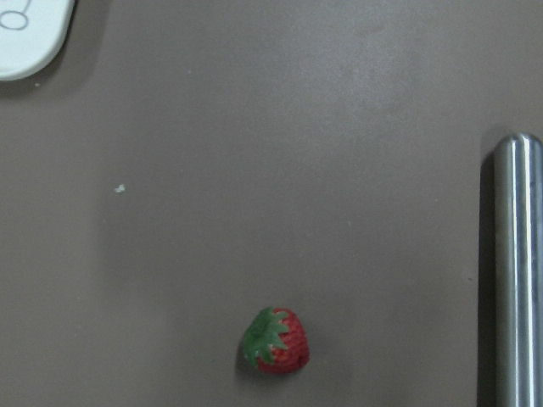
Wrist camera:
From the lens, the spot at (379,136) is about twenty-three centimetres away.
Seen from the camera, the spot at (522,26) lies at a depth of twenty-four centimetres.
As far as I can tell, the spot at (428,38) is twenty-four centimetres from the camera.
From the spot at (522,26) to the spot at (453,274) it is sixteen centimetres.
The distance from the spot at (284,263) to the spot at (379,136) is nine centimetres.
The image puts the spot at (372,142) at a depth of twenty-three centimetres.
